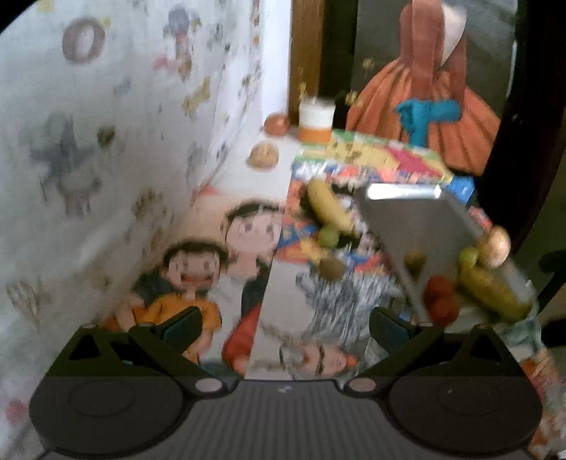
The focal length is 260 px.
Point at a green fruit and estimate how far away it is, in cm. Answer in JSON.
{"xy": [329, 235], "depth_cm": 30.2}
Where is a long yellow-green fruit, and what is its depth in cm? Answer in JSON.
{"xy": [323, 200], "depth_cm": 33.8}
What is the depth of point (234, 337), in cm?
21.2
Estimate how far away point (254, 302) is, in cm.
24.3
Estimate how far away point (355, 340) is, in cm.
21.3
